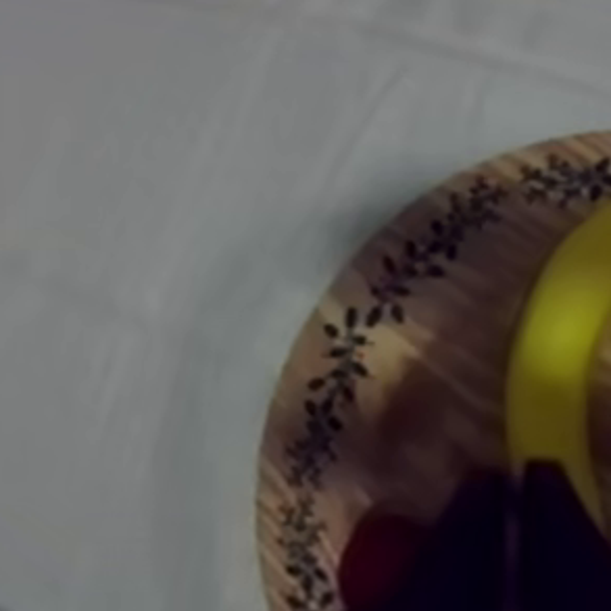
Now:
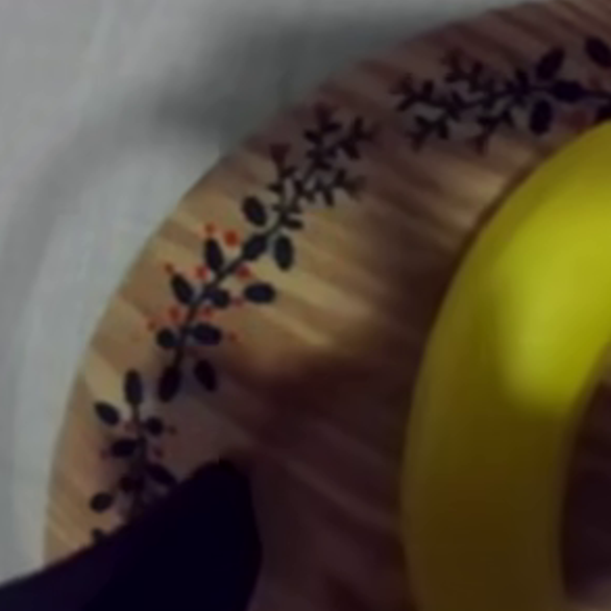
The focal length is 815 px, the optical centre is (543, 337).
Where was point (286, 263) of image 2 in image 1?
[452, 257]
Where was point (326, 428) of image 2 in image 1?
[462, 350]
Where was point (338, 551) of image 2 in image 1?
[458, 424]
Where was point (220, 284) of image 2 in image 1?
[413, 265]
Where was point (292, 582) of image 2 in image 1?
[427, 442]
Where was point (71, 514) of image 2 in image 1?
[294, 391]
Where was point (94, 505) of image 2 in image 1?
[311, 386]
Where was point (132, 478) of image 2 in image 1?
[340, 370]
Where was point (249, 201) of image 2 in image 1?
[434, 221]
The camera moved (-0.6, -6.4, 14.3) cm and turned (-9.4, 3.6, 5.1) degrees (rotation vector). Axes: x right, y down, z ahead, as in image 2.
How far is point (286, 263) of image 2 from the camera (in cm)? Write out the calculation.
In image 1: (452, 257)
Lens distortion: too large to triangulate
Depth ≈ 17.0 cm
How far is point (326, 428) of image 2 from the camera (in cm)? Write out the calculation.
In image 1: (462, 350)
Lens distortion: too large to triangulate
Depth ≈ 17.6 cm
